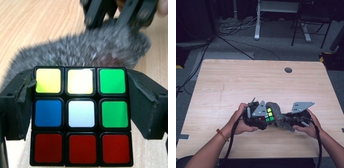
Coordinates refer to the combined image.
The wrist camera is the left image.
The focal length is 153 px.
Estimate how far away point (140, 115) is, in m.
0.08
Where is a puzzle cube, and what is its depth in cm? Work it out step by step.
Location: (81, 115)
Edge pixels: (31, 116), (129, 116)
Span in the image = 129 - 31 = 98 px
True span ≈ 5.6 cm
Depth = focal length × true span / span in the image = 153 × 5.6 / 98 = 8.7 cm
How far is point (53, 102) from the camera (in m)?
0.09
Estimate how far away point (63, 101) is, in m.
0.09
